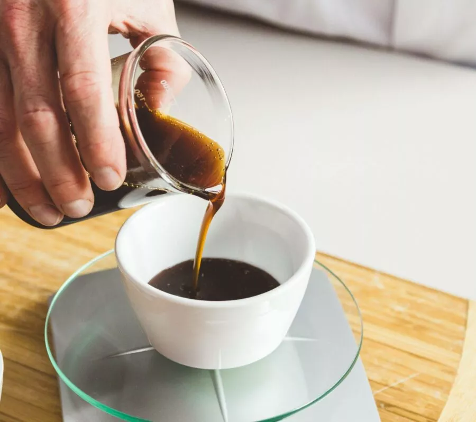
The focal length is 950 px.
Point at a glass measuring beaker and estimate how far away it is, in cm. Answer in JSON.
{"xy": [162, 124], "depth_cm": 40.3}
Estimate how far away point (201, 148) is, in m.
0.414
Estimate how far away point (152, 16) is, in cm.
47.0
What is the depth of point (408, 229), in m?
0.573
